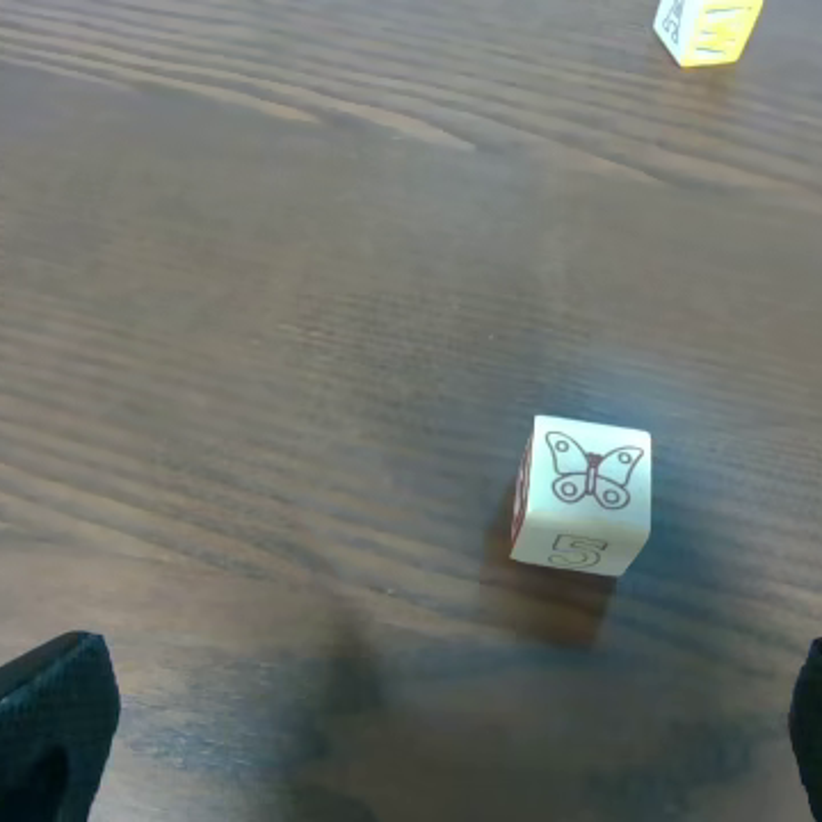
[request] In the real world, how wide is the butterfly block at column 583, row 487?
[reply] 3.1 cm.
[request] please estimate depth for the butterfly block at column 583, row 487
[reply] 17.8 cm.
